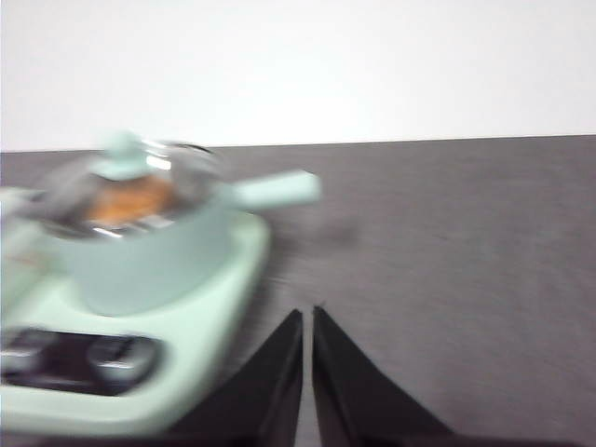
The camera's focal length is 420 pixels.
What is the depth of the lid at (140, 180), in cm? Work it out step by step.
Actual size ≈ 14.9 cm
Edge pixels: (54, 233), (197, 146)
Size in pixels = √((197 − 54)² + (233 − 146)²) = 167 px
Distance = focal length × actual size ÷ size in pixels = 420 × 14.9 ÷ 167 = 37.5 cm
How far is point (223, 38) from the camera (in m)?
0.687
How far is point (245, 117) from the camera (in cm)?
75.5
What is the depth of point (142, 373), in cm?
29.2
